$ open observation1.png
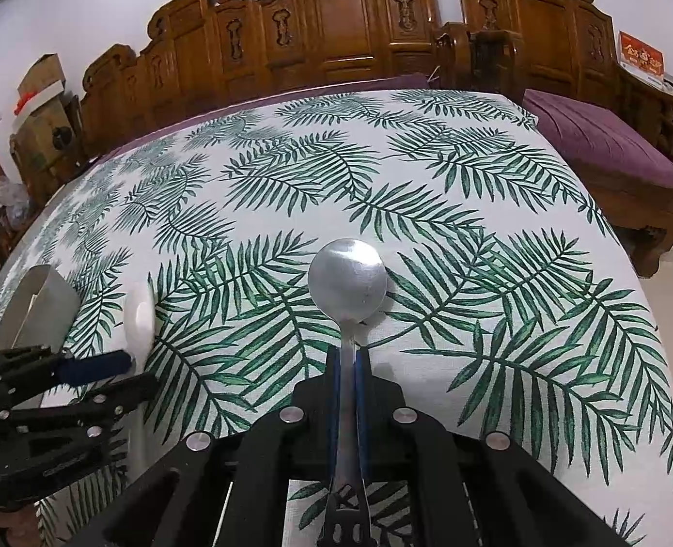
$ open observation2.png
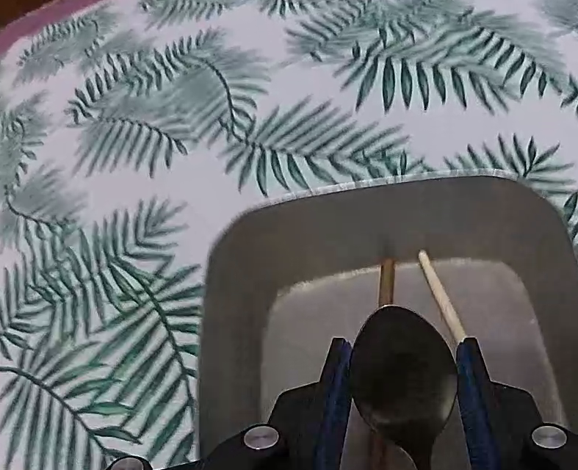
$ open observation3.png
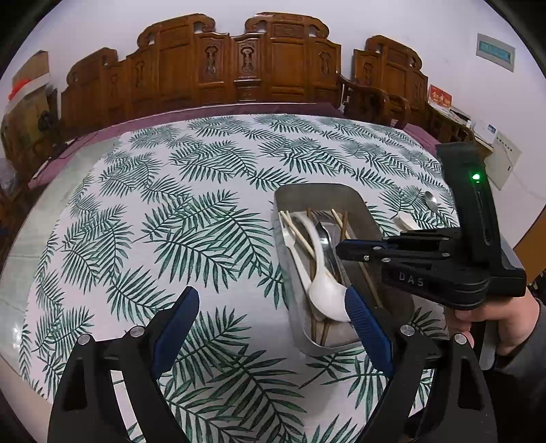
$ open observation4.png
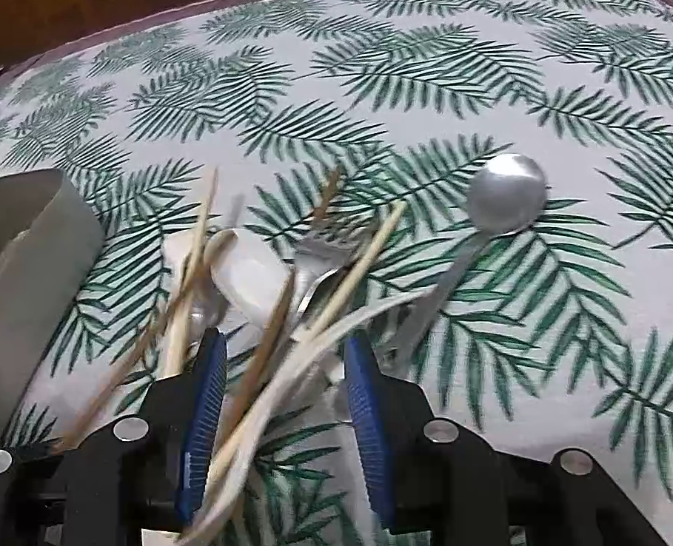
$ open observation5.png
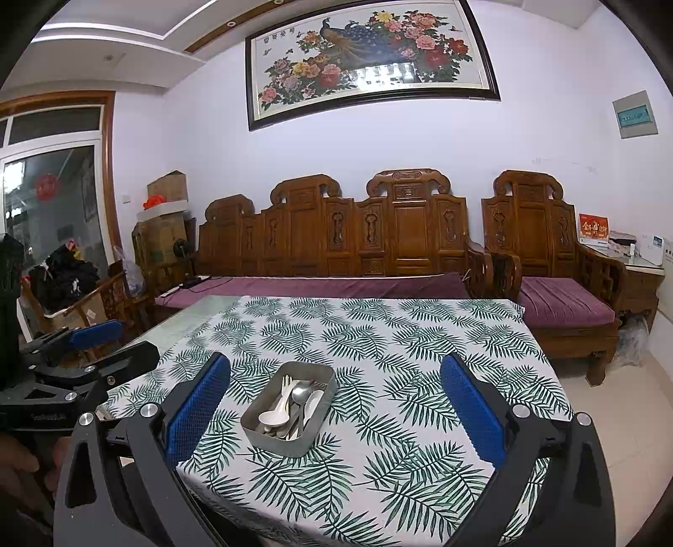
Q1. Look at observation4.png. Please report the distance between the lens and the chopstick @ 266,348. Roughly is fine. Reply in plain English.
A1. Along the camera's viewing axis, the chopstick @ 266,348 is 7 inches out.

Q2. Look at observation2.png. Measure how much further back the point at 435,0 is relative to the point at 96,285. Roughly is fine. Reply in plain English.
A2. How much farther the point at 435,0 is than the point at 96,285 from the camera: 4 inches.

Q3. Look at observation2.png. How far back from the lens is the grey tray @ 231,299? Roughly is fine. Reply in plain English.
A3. The depth of the grey tray @ 231,299 is 6 inches.

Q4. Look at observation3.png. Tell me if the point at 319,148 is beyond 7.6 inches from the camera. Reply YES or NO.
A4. YES

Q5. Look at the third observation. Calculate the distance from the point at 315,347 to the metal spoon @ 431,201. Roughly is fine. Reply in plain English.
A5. The Euclidean distance from the point at 315,347 to the metal spoon @ 431,201 measures 16 inches.

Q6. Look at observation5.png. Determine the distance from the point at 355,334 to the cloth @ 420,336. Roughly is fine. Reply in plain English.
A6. The real-world distance between the point at 355,334 and the cloth @ 420,336 is approximately 7 inches.

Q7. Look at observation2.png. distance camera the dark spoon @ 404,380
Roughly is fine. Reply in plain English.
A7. As far as I can tell, the dark spoon @ 404,380 is 5 inches from the camera.

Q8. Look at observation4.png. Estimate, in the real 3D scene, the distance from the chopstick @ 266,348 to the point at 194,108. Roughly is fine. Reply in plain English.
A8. The straight-line distance between the chopstick @ 266,348 and the point at 194,108 is 10 inches.

